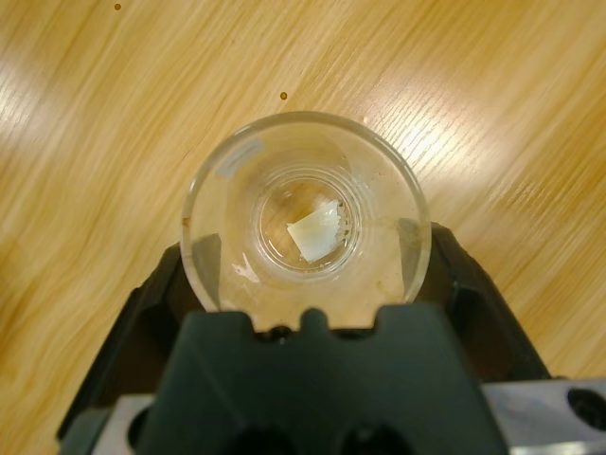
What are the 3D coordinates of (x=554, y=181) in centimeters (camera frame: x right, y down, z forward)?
(14.0, -3.7, 15.9)

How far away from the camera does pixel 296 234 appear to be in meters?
0.15

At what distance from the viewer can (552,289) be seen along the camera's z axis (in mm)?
170

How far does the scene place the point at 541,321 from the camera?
173 millimetres

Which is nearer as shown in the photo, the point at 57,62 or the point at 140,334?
the point at 140,334

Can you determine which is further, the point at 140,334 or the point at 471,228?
the point at 471,228

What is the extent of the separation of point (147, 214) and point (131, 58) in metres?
0.08

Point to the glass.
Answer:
(305, 214)

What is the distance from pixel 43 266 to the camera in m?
0.16

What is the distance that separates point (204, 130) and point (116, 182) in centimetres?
5.7

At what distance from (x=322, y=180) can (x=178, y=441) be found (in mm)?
120

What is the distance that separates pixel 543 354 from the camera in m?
0.17

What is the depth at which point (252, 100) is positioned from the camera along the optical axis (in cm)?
15.0

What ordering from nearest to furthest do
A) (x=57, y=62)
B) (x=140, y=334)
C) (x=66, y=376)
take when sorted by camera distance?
(x=140, y=334) < (x=57, y=62) < (x=66, y=376)

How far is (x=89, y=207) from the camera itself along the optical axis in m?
0.16

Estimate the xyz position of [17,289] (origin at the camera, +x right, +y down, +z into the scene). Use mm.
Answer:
(-177, 26, 165)

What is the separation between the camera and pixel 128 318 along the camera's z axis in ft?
0.24

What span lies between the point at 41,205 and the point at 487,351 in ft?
0.73
